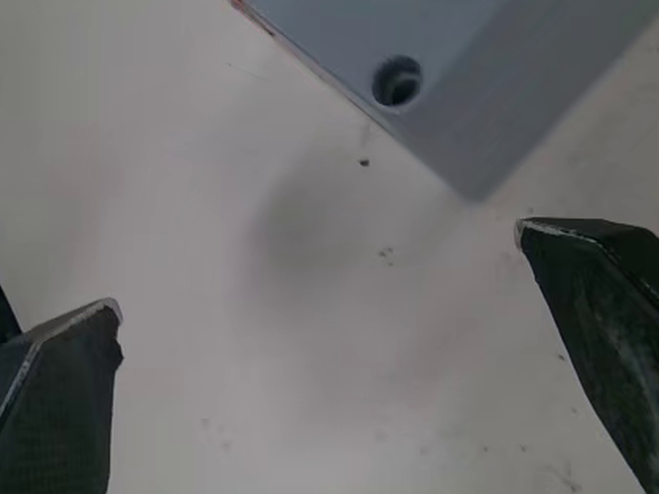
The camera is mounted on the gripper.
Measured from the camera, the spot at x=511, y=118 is 0.120 m away.
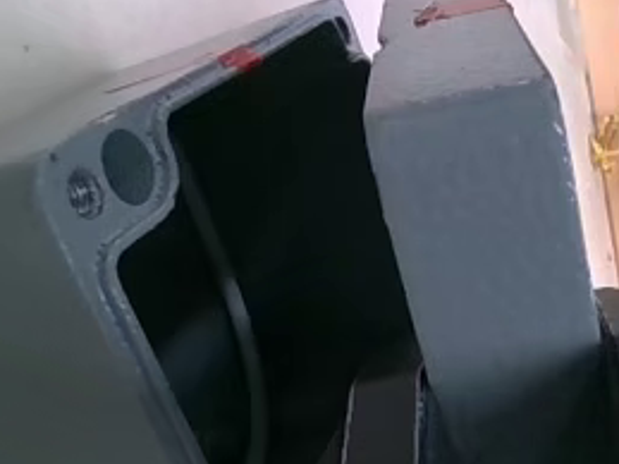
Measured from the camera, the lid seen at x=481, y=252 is 0.078 m away.
